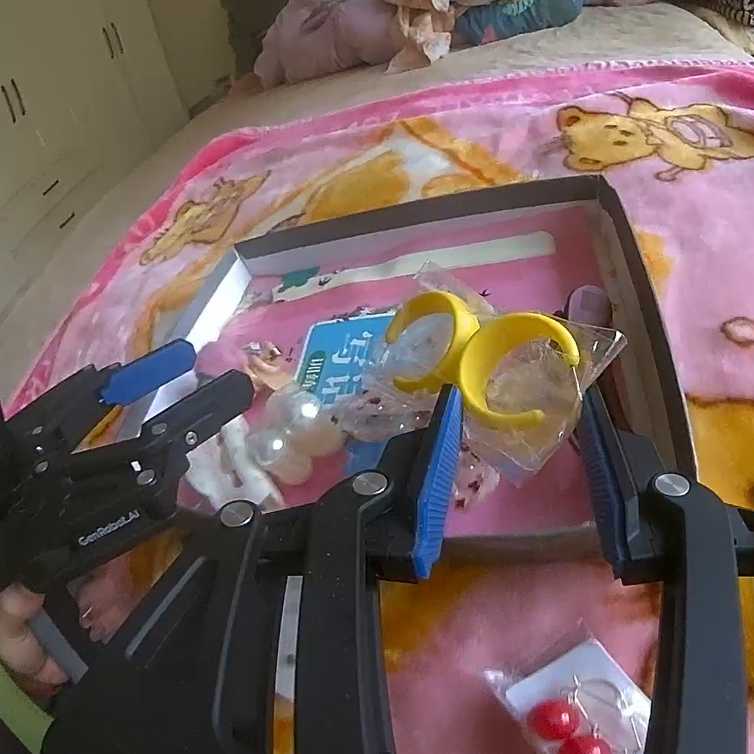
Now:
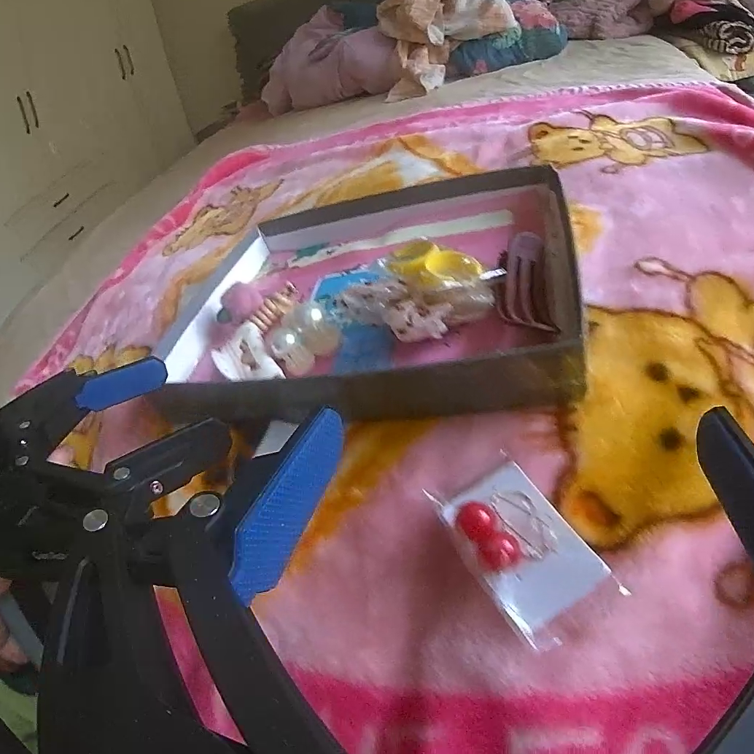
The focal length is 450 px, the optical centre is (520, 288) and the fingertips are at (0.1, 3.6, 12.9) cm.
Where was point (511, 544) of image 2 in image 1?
[599, 750]
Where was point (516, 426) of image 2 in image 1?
[592, 586]
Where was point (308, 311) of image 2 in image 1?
[298, 406]
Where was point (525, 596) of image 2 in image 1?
out of view
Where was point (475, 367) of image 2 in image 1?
[547, 541]
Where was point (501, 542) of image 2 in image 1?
[587, 748]
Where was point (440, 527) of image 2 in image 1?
[504, 707]
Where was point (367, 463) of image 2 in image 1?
[398, 618]
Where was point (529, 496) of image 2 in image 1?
[617, 685]
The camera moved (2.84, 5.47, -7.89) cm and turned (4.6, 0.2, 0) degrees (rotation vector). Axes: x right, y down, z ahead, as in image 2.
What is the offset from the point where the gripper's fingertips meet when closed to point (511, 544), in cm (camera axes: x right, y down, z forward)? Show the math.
Same point in image 1: (599, 750)
Lens distortion: too large to triangulate
Estimated depth ≈ 14.8 cm
Right of the camera ≈ -0.3 cm
Down from the camera ≈ 9.6 cm
From the fingertips = (right, down, depth) - fingertips = (-0.3, 9.6, 14.8) - (0.1, 3.6, 12.9) = (-0.4, 6.0, 1.9) cm
Between the fingers? no
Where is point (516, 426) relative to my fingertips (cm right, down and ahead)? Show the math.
Same point in image 1: (592, 586)
Lens distortion: too large to triangulate
Estimated depth ≈ 20.7 cm
Right of the camera ≈ -0.2 cm
Down from the camera ≈ 6.6 cm
From the fingertips = (right, down, depth) - fingertips = (-0.2, 6.6, 20.7) - (0.1, 3.6, 12.9) = (-0.3, 3.0, 7.8) cm
Between the fingers? no
